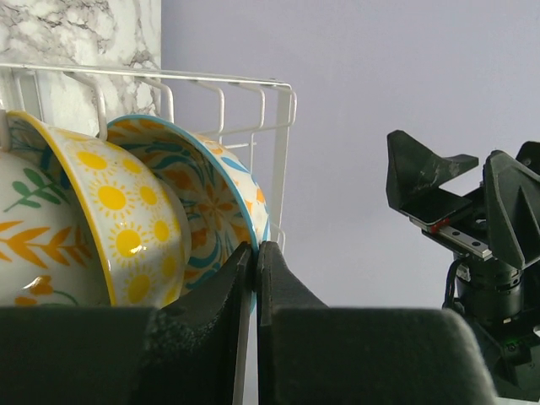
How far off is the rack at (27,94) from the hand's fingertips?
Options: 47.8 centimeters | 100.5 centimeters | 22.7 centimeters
22.7 centimeters

